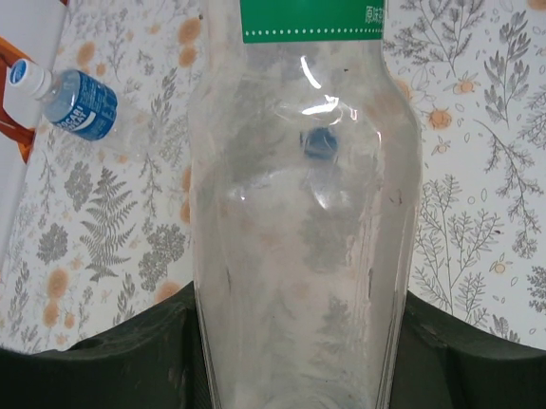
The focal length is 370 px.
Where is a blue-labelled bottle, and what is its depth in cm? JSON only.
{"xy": [81, 104], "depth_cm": 38.0}
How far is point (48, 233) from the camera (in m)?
0.530
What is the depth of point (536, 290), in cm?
29.5
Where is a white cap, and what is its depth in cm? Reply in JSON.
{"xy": [29, 78], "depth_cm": 34.9}
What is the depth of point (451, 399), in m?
0.070
